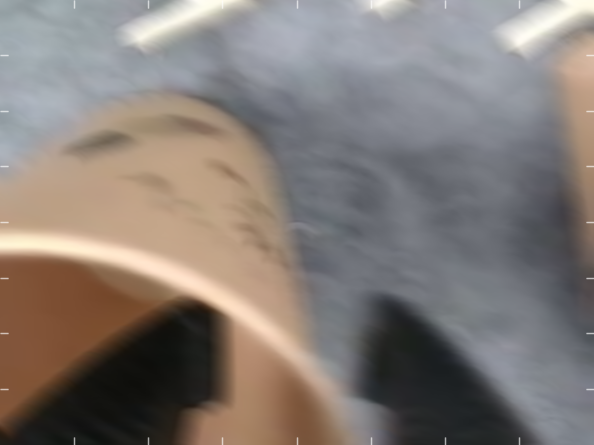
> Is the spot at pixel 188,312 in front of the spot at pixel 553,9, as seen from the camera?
yes
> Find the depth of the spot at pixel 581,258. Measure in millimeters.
approx. 184 mm
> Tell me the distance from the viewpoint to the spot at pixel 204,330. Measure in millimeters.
approx. 123 mm
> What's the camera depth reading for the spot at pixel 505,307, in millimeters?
approx. 190 mm
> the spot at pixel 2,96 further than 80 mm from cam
yes
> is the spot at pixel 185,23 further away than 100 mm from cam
yes
